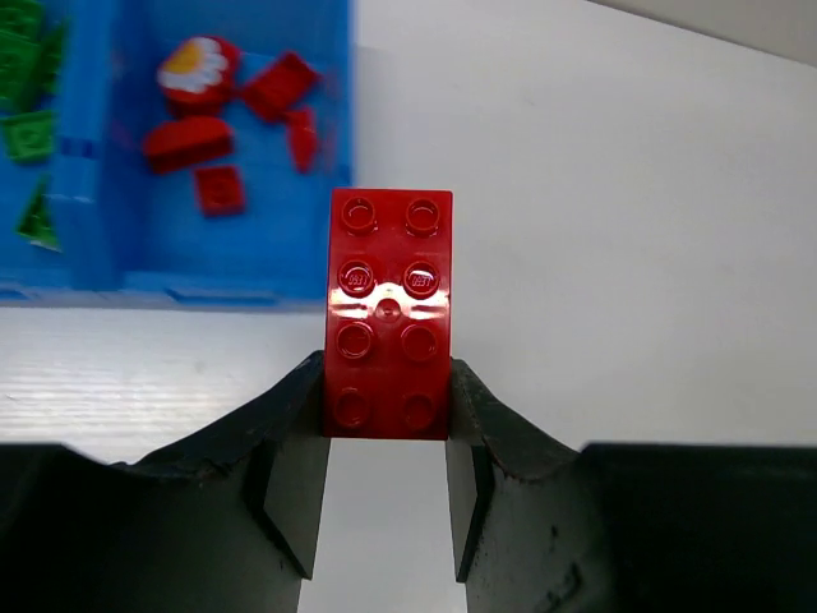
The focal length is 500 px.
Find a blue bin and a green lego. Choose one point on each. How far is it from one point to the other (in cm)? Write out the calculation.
Blue bin: pixel (141, 248), depth ≈ 35.1 cm
Green lego: pixel (29, 130), depth ≈ 34.9 cm
Difference in the image plane ≈ 11.3 cm
Depth difference = 35.1 − 34.9 = 0.2 cm
Distance = √(difference in the image plane² + depth difference²) = √(11.3² + 0.2²) = 11.3 cm
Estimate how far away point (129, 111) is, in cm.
31.7
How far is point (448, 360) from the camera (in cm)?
12.7
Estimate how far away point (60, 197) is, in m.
0.26
